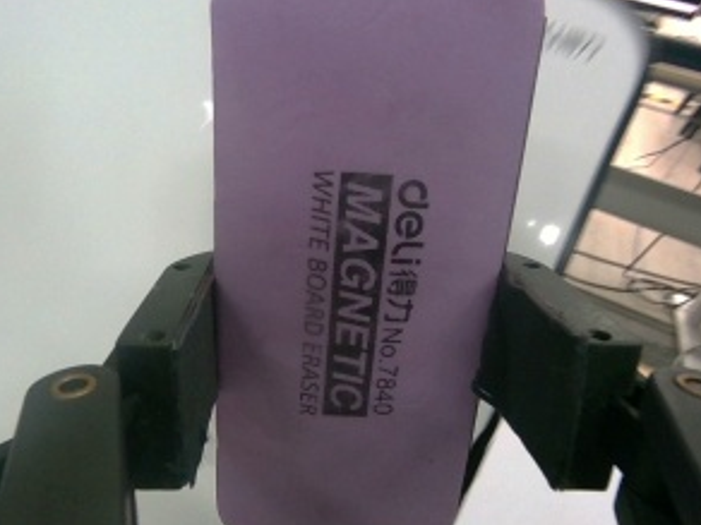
- depth of the spot at 577,180
- 168 mm.
- Please compute the straight-line distance between the spot at 354,473 and the spot at 42,372.
- 148 mm.
- What distance separates the spot at 354,308 from the camera?
- 87 mm.
- Identify the one closer to the camera: the spot at 298,497 or the spot at 594,195.
- The spot at 298,497.
- Give me the range from the camera to the spot at 354,473.
- 96 mm.
